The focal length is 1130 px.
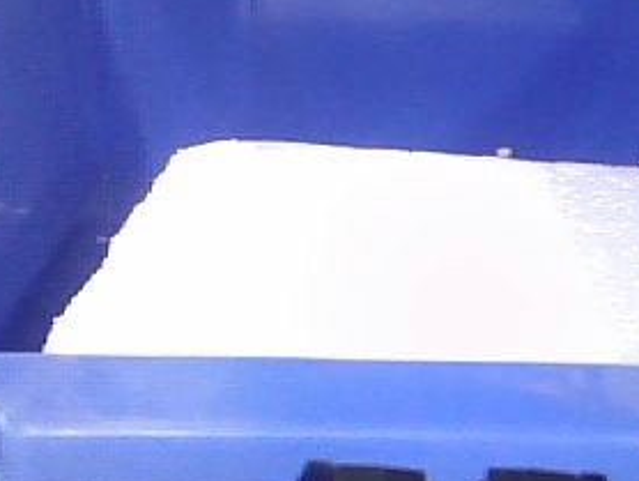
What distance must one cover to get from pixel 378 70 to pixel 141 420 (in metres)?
0.48

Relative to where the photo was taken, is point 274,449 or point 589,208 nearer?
point 274,449

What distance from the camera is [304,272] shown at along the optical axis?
41.4cm

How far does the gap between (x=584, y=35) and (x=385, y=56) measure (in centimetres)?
11.1

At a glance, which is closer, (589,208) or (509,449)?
(509,449)

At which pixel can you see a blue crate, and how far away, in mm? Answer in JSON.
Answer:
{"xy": [398, 422], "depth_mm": 174}

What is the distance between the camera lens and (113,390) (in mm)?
186

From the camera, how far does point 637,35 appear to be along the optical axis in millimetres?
622

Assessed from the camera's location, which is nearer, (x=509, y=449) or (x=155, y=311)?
(x=509, y=449)

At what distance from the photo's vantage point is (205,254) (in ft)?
1.40

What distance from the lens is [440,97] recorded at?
644mm

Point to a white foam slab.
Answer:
[424,265]

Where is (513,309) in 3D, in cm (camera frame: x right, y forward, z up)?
(6.8, 39.4, -2.4)

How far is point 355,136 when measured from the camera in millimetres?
658

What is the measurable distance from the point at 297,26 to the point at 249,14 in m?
0.03

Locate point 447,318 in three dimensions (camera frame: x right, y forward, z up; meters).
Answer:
(0.044, 0.386, -0.027)

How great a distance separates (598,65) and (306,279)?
295 millimetres

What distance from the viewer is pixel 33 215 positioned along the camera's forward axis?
20.89 inches

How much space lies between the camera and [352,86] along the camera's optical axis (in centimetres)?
64.4
